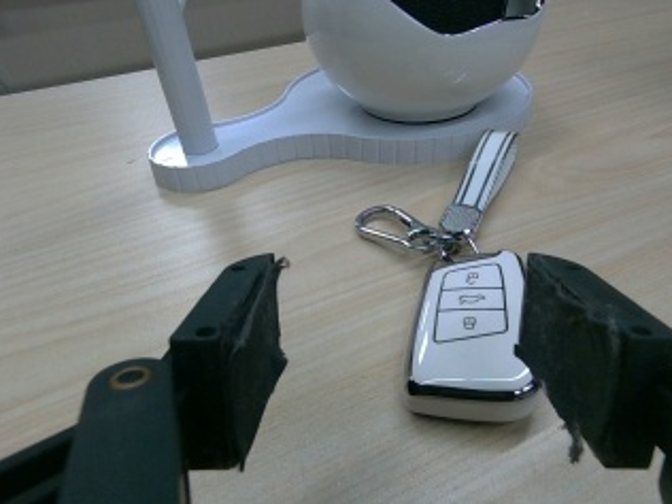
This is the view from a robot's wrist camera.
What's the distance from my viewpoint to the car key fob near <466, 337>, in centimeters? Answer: approximately 14.2cm
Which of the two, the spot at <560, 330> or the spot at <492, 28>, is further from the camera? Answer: the spot at <492, 28>
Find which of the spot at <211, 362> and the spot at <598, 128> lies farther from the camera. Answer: the spot at <598, 128>
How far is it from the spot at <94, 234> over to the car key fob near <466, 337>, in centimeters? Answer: approximately 18.5cm
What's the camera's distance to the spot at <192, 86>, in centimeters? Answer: approximately 24.6cm
